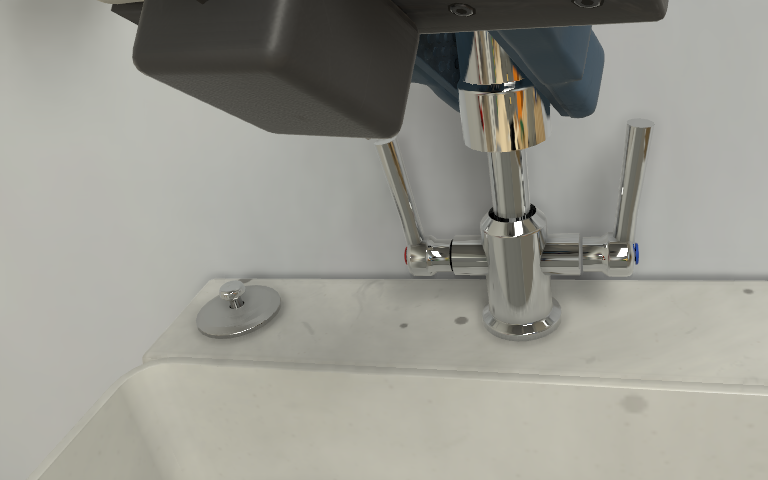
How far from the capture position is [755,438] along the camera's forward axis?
14.56 inches

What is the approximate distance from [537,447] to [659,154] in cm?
20.4

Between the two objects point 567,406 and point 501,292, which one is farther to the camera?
point 501,292

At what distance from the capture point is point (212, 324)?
0.500m

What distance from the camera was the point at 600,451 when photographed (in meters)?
0.405

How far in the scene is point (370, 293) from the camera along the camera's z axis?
20.21 inches

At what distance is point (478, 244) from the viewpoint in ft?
1.398

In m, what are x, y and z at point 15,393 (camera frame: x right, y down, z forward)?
(-0.429, 0.179, 0.765)

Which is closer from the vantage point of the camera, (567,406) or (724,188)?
(567,406)

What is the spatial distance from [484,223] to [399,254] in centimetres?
11.8

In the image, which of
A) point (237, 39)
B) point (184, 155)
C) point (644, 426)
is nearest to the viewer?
point (237, 39)

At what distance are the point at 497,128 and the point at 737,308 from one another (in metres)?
0.320

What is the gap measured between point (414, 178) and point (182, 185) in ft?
0.653

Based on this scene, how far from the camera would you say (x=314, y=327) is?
48.6 centimetres

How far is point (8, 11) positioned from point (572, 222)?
0.454 meters

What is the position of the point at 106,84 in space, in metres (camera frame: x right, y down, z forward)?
(-0.217, -0.122, 0.514)

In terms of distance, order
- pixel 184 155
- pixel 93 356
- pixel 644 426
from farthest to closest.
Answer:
pixel 93 356
pixel 184 155
pixel 644 426

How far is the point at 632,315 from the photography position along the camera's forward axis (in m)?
0.434

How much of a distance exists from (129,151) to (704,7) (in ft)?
1.412

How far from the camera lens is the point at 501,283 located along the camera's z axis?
42.1 cm

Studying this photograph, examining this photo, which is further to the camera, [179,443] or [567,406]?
[179,443]

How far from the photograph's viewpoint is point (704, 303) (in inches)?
17.01

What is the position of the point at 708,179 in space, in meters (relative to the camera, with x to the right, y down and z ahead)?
(0.210, -0.039, 0.424)
